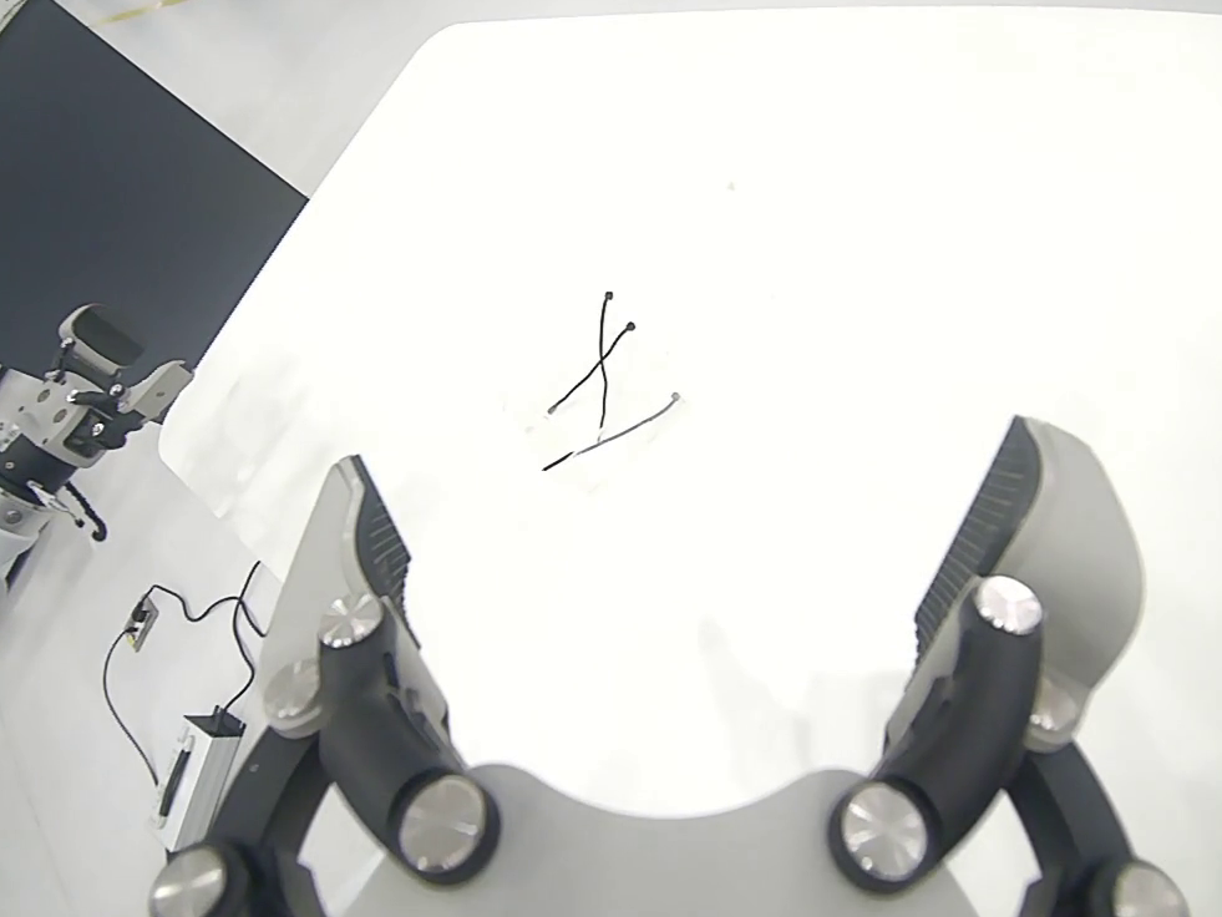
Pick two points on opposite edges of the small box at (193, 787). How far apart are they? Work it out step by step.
Physical span ≈ 33.6 cm
Edge pixels: (169, 853), (224, 709)
Span in the image = sqrt((224 - 169)^2 + (853 - 709)^2) = 154 px
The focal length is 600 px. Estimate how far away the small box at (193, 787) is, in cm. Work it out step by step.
Depth = focal length * physical span / span in the image = 600 * 33.6 / 154 = 130.9 cm
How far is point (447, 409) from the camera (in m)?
0.462
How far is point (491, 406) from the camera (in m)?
0.445
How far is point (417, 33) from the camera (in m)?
2.313
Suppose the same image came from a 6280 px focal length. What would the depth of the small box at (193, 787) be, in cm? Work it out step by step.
Depth = focal length * physical span / span in the image = 6280 * 33.6 / 154 = 1370.2 cm
